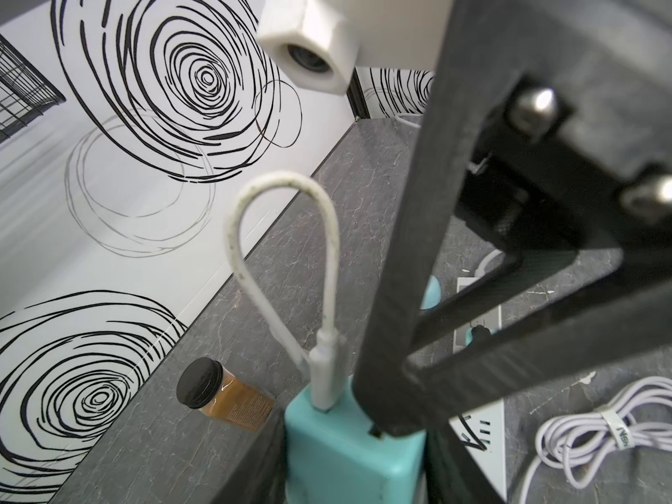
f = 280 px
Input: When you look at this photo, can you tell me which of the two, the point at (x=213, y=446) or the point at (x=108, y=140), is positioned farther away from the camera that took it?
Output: point at (x=108, y=140)
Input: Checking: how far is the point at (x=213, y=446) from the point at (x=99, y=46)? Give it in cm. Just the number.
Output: 49.5
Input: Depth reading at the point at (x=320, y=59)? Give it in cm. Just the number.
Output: 10.0
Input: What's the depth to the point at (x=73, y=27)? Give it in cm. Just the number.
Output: 36.7
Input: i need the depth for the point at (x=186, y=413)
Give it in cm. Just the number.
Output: 39.6
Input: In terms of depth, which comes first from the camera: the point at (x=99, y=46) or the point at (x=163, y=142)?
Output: point at (x=99, y=46)
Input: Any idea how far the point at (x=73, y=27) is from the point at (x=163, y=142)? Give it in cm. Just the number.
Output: 14.3
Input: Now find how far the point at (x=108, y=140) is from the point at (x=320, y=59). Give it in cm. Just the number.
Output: 44.8
